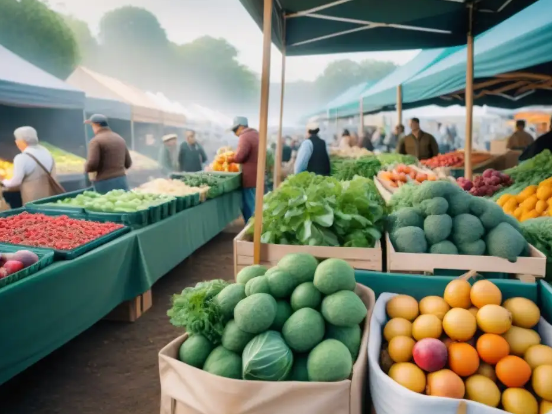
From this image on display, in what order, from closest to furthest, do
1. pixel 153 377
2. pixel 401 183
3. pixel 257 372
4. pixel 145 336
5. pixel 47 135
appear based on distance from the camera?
pixel 257 372, pixel 153 377, pixel 145 336, pixel 401 183, pixel 47 135

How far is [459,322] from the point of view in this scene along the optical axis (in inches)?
61.0

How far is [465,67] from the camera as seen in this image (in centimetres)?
490

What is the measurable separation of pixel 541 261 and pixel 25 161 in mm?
5008

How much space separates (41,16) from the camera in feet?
84.0

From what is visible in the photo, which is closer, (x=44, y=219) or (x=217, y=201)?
(x=44, y=219)

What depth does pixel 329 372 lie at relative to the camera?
136 cm

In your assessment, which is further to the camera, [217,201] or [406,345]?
[217,201]

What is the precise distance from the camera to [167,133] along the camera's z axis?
82.6 feet

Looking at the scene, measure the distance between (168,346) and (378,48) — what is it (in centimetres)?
460

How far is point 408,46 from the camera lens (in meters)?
4.95

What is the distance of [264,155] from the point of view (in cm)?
239

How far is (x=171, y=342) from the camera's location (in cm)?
154

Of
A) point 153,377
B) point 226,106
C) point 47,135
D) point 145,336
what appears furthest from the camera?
point 226,106

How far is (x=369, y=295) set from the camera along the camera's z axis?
6.10ft

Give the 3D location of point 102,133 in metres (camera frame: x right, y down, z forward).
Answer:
(-1.94, -0.82, 4.88)

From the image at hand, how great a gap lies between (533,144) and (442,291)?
19.3 ft

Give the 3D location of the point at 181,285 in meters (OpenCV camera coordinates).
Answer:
(-0.99, 0.82, 4.57)

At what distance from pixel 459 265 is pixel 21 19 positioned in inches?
1177

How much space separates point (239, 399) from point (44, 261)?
178 centimetres

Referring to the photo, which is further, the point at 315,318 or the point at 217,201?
the point at 217,201

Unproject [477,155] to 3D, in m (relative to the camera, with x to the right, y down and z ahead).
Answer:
(3.95, -1.01, 8.61)

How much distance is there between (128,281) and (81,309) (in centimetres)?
69
